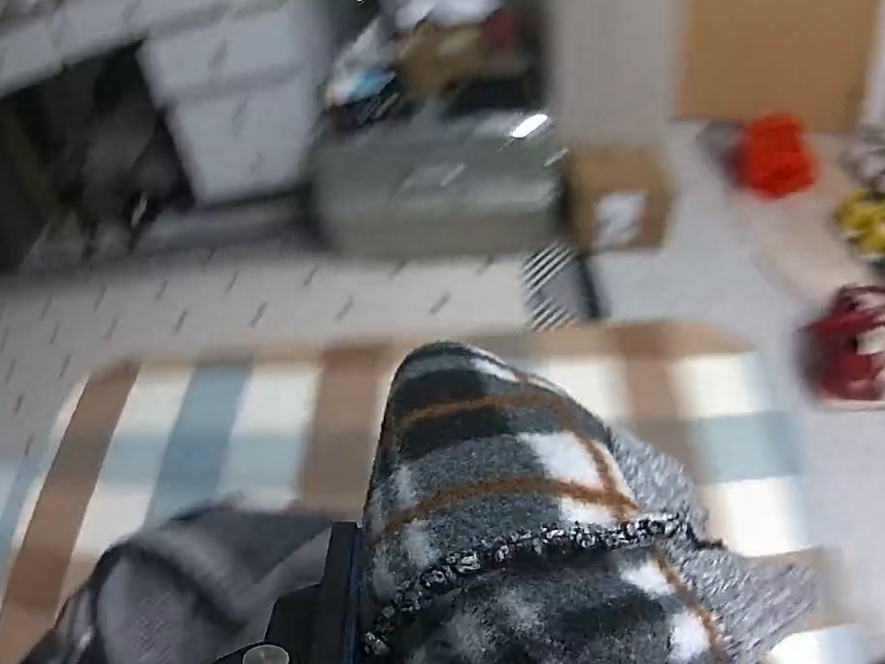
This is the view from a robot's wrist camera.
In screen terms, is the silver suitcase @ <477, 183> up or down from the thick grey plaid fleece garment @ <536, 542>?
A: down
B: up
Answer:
B
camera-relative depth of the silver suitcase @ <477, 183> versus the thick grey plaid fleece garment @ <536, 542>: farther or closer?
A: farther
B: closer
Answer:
A
